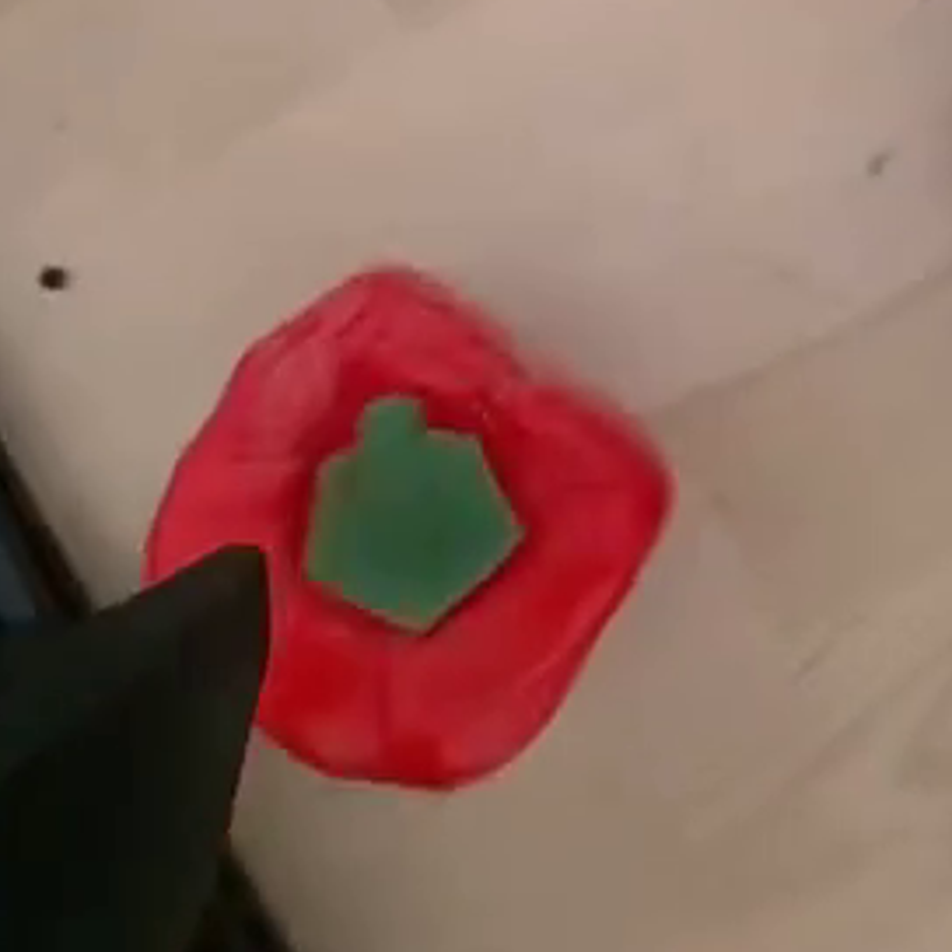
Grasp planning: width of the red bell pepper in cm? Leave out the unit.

6.0

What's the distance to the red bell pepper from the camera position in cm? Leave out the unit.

15.0

